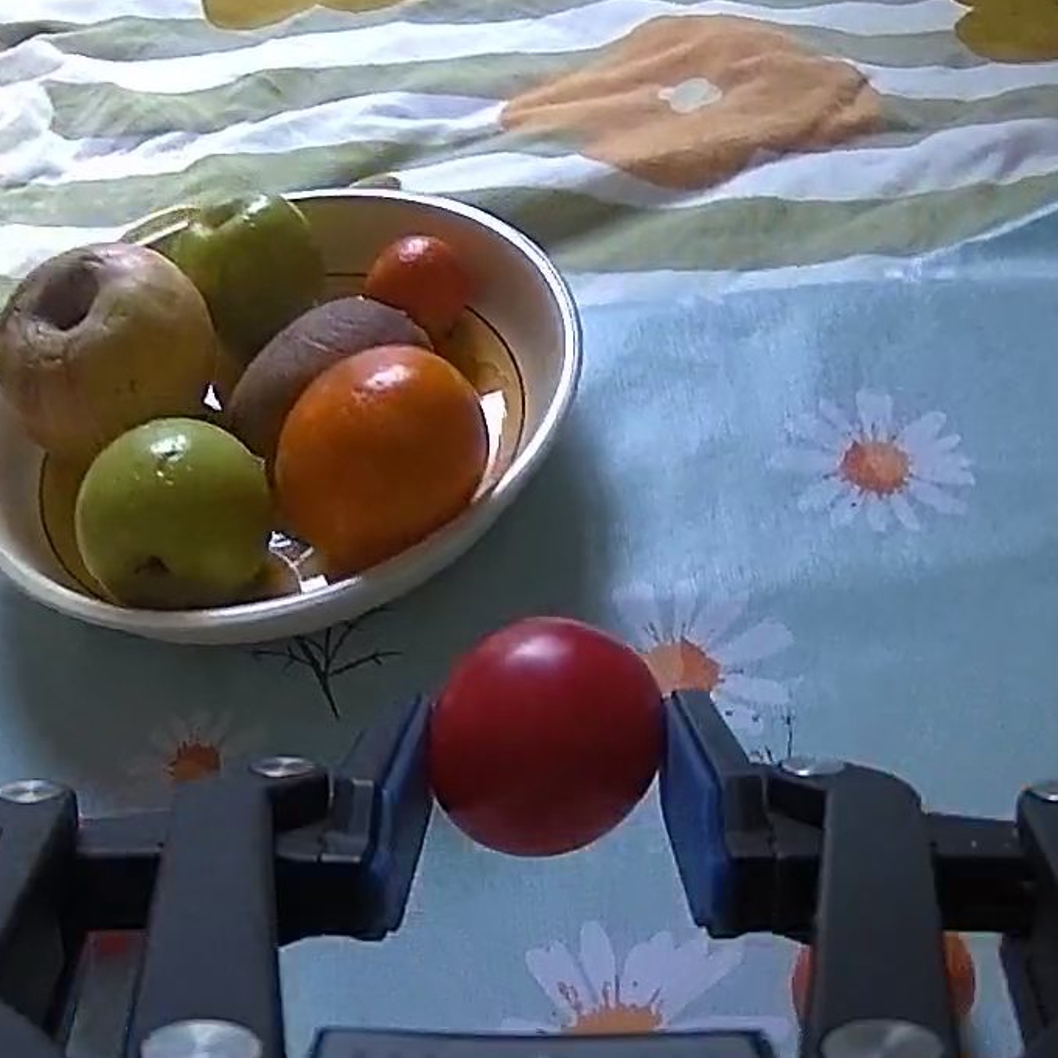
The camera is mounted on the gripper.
Hmm, which would you say is smaller in real life, the orange @ <381, 449> or the red tomato @ <544, 723>? Answer: the red tomato
Does the orange @ <381, 449> have to move farther from or closer to the camera to get to the red tomato @ <544, 723>? Answer: closer
quick depth q: does the bowl @ <519, 344> need to go farther from the cam or closer to the cam to get to the red tomato @ <544, 723>? Answer: closer
If the robot picked up the red tomato @ <544, 723>, which way would it have to carry it in the image to reach the bowl @ <519, 344>, down or up? Answer: up
Across the image, toward the red tomato @ <544, 723>, which way does the orange @ <381, 449> need to go? Left or right? Answer: right
